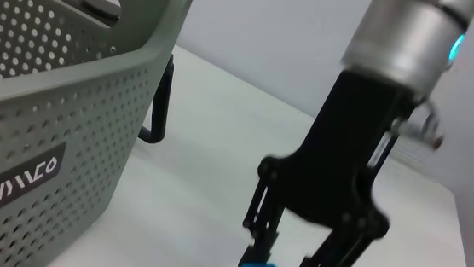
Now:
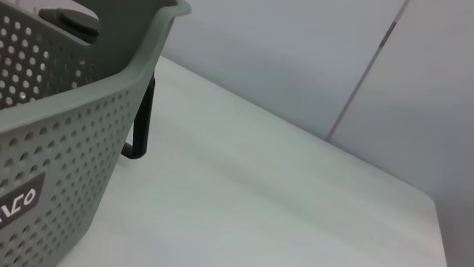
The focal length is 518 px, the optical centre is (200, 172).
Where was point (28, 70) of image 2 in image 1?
[50, 52]
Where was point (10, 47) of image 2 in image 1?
[33, 30]
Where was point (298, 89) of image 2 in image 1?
[317, 80]
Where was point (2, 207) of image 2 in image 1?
[25, 172]
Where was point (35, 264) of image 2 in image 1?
[55, 235]
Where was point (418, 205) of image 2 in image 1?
[437, 197]
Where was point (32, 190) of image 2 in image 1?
[54, 159]
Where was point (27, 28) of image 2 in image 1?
[50, 11]
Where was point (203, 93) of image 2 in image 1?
[221, 84]
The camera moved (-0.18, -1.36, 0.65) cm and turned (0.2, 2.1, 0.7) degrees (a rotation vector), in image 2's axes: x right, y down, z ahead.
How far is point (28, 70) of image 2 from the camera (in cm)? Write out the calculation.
In image 1: (50, 52)
Lens distortion: small
Corrected for the turn = (50, 52) rotated by (-0.2, -2.1, -0.7) degrees = (28, 55)
Shift in y = 55 - 70 = -15 px
Pixels from centre = 55 - 172 = -117 px
Depth = (focal length * move down - pixels from centre * move ahead) / shift = (518 * (-1.36) - (-117) * 0.65) / (-15) = (-704.48 - (-76.05)) / (-15) = -628.43 / (-15) = 41.9 cm
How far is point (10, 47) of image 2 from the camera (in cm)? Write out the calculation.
In image 1: (33, 30)
Lens distortion: small
Corrected for the turn = (33, 30) rotated by (-0.2, -2.1, -0.7) degrees = (10, 32)
Shift in y = 32 - 47 = -15 px
Pixels from centre = 32 - 172 = -140 px
Depth = (focal length * move down - pixels from centre * move ahead) / shift = (518 * (-1.36) - (-140) * 0.65) / (-15) = (-704.48 - (-91)) / (-15) = -613.48 / (-15) = 40.9 cm
